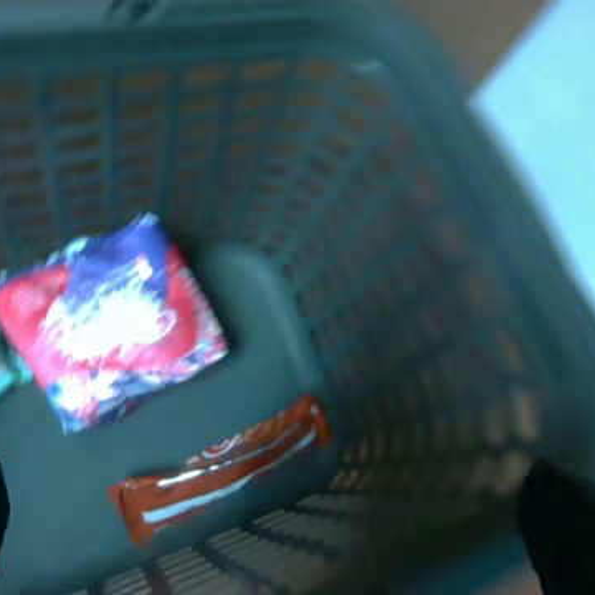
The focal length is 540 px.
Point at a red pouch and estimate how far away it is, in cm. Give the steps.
Position in the image: (161, 501)
Endpoints: (122, 517), (325, 416)
Size in pixels = sqrt((325 - 122)**2 + (517 - 416)**2) = 227 px
Physical size ~ 17.1 cm
Distance = focal length * physical size / size in pixels = 540 * 17.1 / 227 = 40.7 cm
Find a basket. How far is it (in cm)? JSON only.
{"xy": [260, 121], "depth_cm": 33.8}
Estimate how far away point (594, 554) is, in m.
0.075
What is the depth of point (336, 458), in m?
0.427
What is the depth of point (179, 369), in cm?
38.0
